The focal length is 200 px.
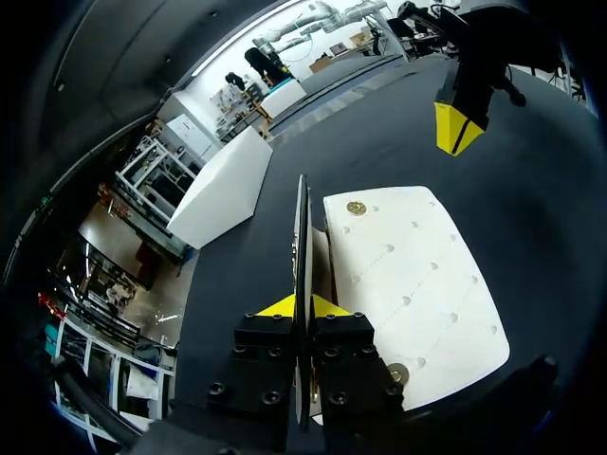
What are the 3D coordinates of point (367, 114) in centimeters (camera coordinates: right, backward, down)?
(19.1, -50.9, -33.1)

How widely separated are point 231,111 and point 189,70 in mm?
1832

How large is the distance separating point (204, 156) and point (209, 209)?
441.1 centimetres

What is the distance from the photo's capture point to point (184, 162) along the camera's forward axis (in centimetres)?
367.0

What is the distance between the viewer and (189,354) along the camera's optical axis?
344 millimetres

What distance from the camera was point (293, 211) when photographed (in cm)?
42.4

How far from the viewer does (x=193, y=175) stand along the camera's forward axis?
11.943ft

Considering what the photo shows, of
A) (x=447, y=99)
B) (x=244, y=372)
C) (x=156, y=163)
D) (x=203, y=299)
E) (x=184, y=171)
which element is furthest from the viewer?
(x=184, y=171)

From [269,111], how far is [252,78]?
404.0cm

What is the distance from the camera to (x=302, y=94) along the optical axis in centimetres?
127.4

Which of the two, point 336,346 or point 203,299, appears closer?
point 336,346

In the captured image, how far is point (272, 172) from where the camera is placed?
0.634 meters

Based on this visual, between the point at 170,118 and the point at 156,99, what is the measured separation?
31.18 inches

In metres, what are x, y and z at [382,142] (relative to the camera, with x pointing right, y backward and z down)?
(0.172, -0.384, -0.179)

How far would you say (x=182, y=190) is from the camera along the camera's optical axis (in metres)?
3.426

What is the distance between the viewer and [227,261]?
472mm

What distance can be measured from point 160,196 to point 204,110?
9.959 ft

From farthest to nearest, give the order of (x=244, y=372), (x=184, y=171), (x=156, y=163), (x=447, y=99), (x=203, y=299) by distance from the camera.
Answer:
(x=184, y=171)
(x=156, y=163)
(x=203, y=299)
(x=447, y=99)
(x=244, y=372)

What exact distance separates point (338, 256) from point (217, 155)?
29.50 inches

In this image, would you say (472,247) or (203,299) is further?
(203,299)

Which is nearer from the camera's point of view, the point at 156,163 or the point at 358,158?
the point at 358,158

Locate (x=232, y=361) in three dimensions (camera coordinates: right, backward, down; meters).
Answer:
(-0.028, -0.062, 0.053)

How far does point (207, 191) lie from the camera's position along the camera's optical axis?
473mm
